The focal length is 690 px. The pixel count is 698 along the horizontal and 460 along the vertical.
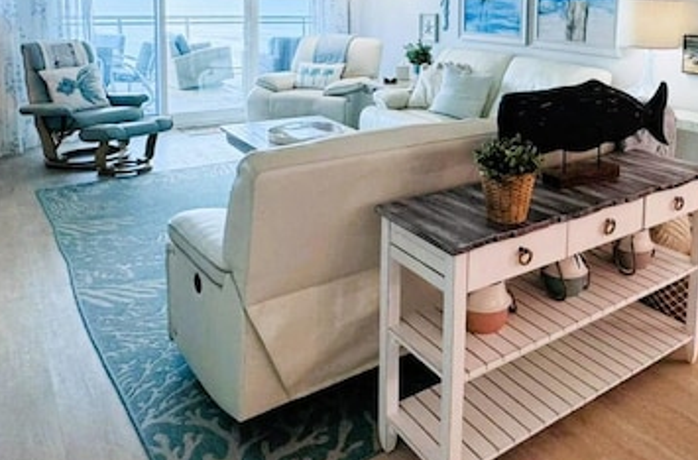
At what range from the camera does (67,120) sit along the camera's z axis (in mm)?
5652

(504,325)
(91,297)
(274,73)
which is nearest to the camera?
(504,325)

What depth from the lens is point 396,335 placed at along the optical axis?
7.10 ft

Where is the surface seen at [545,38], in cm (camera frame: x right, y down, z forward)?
(158, -154, 532)

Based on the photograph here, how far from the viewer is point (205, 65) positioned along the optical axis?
302 inches

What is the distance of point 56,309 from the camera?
10.9 feet

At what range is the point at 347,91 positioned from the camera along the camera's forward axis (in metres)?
6.14

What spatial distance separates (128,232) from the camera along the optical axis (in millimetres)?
4314

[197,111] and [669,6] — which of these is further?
[197,111]

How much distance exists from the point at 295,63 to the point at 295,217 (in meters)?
5.10

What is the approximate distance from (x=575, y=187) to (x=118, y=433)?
1714mm

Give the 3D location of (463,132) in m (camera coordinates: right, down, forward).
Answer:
(0.40, -0.34, 2.34)

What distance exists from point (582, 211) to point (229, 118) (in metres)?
6.09

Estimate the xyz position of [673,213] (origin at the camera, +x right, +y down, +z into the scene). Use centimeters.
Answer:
(119, -6, 242)

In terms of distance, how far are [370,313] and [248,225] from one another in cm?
58

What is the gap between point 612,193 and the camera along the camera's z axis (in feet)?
7.23

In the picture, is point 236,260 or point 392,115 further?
point 392,115

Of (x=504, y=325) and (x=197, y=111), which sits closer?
(x=504, y=325)

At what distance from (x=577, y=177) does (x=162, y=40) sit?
19.1 feet

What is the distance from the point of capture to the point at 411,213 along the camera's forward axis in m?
2.05

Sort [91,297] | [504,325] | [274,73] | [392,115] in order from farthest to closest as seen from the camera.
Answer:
1. [274,73]
2. [392,115]
3. [91,297]
4. [504,325]

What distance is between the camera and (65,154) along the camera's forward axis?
19.4ft

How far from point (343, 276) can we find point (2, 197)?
3.67 metres
